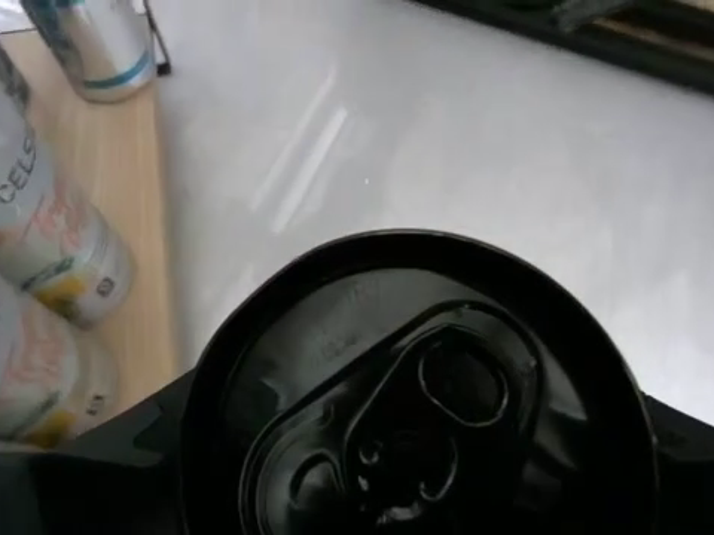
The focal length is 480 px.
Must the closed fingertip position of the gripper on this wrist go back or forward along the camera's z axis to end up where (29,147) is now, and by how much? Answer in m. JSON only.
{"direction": "forward", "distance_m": 0.044}

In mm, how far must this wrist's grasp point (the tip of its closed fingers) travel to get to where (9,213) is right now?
129

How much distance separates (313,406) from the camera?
2.86 inches

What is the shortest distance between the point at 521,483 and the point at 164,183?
25.5 centimetres

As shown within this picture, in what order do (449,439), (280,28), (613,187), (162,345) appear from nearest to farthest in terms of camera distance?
(449,439), (162,345), (613,187), (280,28)

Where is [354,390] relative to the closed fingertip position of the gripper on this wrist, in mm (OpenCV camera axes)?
(-4, -2, -37)

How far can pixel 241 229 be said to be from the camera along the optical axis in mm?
303

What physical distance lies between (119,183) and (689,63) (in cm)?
40.7

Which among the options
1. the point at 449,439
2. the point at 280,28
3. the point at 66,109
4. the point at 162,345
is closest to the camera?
the point at 449,439

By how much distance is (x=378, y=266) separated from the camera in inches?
3.09

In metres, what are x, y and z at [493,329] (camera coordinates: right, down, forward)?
(0.021, 0.009, 0.075)

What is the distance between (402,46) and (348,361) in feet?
1.168

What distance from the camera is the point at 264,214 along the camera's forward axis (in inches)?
12.14

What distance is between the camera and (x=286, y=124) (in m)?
0.339

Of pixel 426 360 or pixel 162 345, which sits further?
pixel 162 345

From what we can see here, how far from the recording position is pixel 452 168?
331 millimetres

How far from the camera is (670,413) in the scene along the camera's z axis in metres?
0.070

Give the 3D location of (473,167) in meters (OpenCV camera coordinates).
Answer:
(0.078, -0.068, 0.333)

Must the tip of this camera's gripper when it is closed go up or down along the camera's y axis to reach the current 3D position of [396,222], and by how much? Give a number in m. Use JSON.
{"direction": "up", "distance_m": 0.049}

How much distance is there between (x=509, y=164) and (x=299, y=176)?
0.143m

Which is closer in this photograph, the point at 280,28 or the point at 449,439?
the point at 449,439

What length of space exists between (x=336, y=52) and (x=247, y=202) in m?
0.148

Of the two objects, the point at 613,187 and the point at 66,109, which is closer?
the point at 66,109

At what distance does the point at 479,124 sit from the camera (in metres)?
0.348

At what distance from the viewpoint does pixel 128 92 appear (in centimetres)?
28.6

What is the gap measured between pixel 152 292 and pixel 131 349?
31 mm

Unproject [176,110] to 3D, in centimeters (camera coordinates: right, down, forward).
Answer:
(-13.0, -11.3, 33.9)
